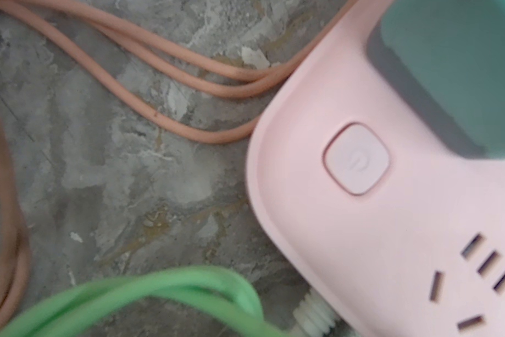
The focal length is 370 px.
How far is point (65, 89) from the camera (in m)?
0.115
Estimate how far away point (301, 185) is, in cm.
9.4
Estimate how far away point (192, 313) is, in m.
0.118
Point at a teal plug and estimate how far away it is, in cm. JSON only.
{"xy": [496, 43], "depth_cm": 5.7}
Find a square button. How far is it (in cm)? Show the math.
Position in the image: (357, 153)
Opposite edges: (335, 137), (378, 180)
Size in pixels = √((378 − 335)² + (180 − 137)²) = 61 px
Actual size ≈ 1.5 cm
Depth = focal length × actual size ÷ size in pixels = 370 × 1.5 ÷ 61 = 9.1 cm
